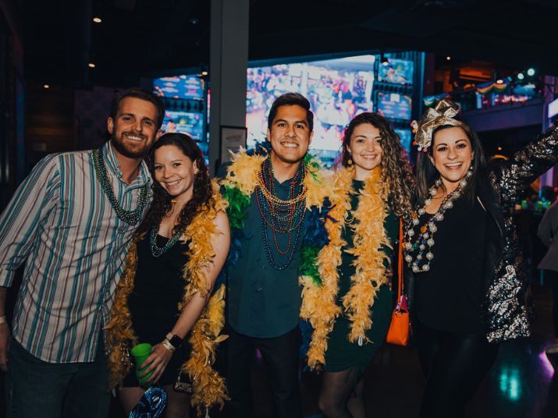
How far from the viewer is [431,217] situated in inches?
68.4

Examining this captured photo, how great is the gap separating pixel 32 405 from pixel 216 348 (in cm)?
66

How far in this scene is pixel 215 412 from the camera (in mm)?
2463

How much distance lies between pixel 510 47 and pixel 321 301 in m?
7.56

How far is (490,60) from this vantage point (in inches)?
297

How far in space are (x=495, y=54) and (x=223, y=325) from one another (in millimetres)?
7724

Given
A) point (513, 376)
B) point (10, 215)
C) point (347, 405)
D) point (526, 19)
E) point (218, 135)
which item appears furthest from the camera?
point (526, 19)

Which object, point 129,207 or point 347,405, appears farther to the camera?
point 347,405

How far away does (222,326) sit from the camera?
1775 mm

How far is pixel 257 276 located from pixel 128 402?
0.68 meters

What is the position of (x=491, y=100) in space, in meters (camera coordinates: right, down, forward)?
(6.97, -3.57, 13.69)

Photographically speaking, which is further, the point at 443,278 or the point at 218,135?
the point at 218,135

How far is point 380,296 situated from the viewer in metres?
1.82

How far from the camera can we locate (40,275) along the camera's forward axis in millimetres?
1418

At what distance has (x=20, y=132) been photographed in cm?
802

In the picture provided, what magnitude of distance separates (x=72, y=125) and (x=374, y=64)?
826 centimetres

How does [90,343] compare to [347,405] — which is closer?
[90,343]

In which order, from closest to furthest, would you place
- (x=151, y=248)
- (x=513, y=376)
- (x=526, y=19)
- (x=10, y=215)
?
(x=10, y=215), (x=151, y=248), (x=513, y=376), (x=526, y=19)

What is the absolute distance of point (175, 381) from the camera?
1.62 metres

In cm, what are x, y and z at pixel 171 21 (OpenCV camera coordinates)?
(-167, -291, 648)

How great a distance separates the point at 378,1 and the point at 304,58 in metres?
3.07

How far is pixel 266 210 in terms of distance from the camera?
179cm

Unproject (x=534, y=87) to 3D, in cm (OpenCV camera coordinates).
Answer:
(731, -347, 1193)
